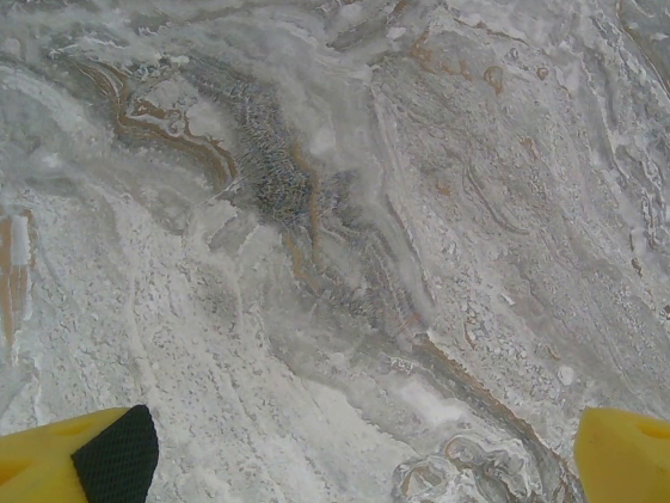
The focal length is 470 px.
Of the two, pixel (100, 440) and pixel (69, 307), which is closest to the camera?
pixel (100, 440)

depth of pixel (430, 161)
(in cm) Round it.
approx. 24 centimeters

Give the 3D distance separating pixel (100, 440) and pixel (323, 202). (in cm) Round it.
approx. 16 centimeters

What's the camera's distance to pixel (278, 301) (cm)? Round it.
approx. 21 centimeters

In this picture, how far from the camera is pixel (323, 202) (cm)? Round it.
approx. 22 centimeters

